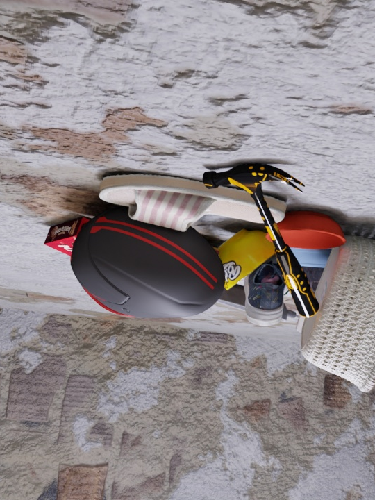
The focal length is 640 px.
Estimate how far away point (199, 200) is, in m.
0.87
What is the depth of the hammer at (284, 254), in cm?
88.0
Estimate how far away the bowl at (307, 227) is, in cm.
97.6
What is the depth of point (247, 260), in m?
1.04
